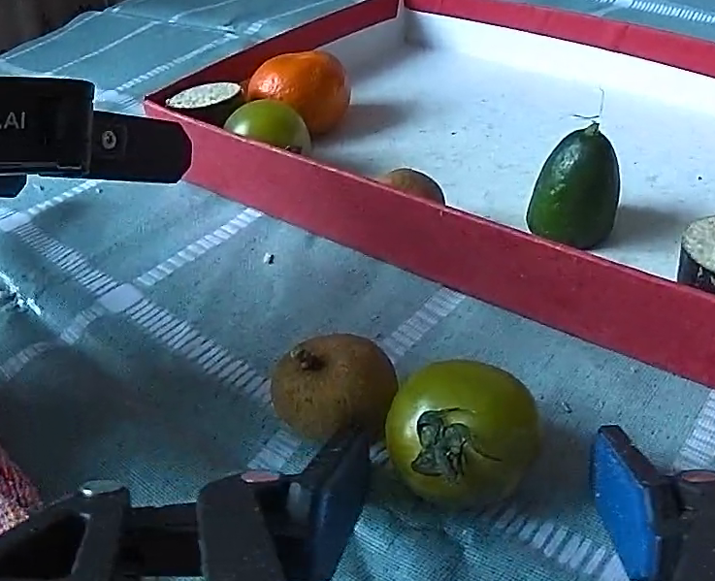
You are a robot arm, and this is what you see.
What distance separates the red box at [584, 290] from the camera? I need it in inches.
7.3 inches.
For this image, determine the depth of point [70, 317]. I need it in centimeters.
23.3 centimeters.
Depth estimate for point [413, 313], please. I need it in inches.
8.6 inches.
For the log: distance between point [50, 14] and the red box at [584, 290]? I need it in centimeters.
118.0 centimeters.
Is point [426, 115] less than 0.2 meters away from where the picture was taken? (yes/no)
No.
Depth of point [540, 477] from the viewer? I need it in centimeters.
16.5 centimeters.
